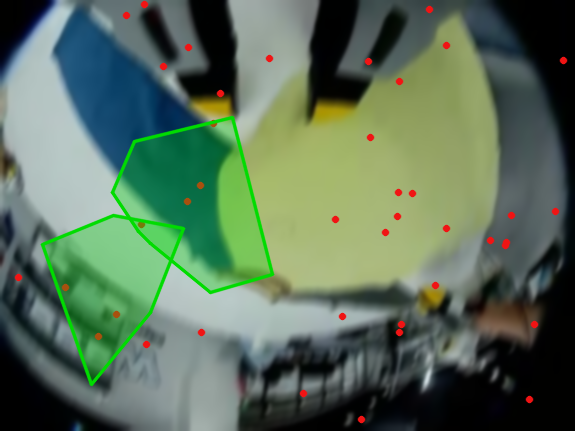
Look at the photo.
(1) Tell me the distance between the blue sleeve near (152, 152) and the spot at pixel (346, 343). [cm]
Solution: 295.7cm
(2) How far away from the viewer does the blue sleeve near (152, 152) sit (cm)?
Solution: 14.3cm
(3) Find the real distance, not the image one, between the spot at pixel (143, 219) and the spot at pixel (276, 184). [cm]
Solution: 19.3cm
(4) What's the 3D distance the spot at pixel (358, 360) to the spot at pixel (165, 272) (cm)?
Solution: 645.6cm
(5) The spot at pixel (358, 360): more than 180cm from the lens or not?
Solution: Yes
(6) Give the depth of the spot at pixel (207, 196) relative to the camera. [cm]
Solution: 17.3cm
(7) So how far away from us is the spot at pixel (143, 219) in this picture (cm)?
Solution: 21.4cm
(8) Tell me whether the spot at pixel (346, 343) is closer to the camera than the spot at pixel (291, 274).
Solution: No
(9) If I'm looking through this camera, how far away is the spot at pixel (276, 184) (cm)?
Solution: 16.4cm
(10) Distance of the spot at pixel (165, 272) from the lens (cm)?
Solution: 32.3cm
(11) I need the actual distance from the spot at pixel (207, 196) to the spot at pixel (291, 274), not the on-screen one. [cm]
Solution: 16.9cm
